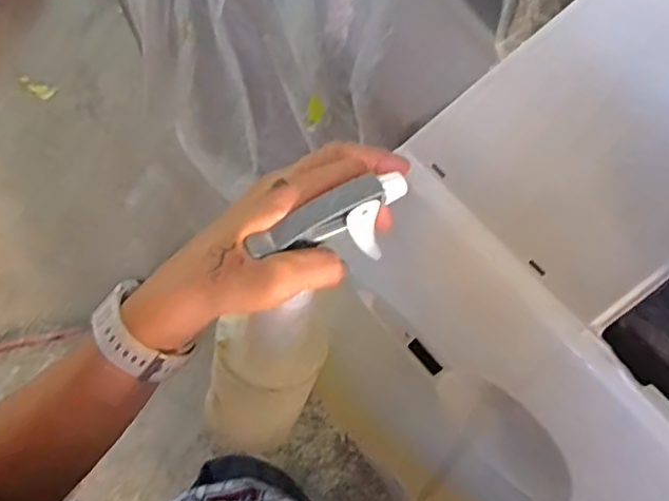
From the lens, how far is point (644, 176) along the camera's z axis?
11.70 inches

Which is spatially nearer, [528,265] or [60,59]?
[528,265]

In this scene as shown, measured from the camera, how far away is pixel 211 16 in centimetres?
67.3

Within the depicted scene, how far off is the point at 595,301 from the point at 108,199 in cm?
171.5

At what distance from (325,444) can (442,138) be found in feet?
4.22

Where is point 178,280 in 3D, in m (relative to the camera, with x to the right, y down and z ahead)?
(-0.091, 0.017, 0.347)

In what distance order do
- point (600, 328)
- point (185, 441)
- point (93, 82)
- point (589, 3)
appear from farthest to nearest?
1. point (93, 82)
2. point (185, 441)
3. point (600, 328)
4. point (589, 3)

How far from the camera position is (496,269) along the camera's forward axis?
408 millimetres

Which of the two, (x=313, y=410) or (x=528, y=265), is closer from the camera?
(x=528, y=265)

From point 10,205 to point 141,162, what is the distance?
0.39 metres

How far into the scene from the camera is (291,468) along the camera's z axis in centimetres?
154.8

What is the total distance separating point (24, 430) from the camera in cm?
37.4

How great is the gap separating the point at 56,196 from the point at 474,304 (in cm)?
166.4

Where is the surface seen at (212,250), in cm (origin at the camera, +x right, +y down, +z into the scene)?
(-6.9, 0.0, 33.7)

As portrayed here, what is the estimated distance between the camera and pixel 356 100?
525 mm

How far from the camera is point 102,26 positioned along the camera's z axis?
1917 mm

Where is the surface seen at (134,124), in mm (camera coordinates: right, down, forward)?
(-625, -393, 1851)

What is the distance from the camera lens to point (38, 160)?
5.934ft

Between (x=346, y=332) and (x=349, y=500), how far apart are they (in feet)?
3.54

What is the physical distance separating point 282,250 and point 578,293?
18.9 centimetres

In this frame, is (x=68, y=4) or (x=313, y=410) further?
(x=68, y=4)

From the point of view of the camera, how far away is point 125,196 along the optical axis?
1.85m

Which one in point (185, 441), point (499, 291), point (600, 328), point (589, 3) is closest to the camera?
point (589, 3)
